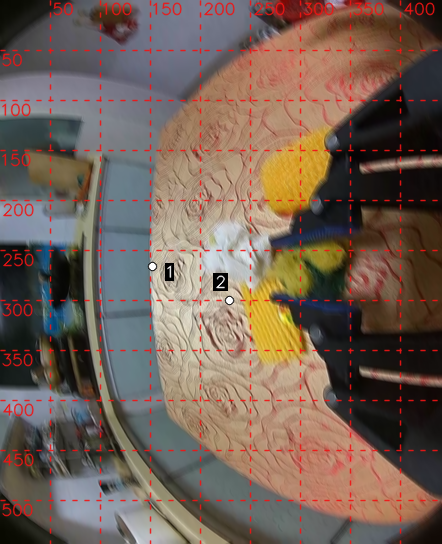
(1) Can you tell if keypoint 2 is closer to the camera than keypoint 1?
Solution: yes
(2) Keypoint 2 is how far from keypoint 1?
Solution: 20.8 centimetres
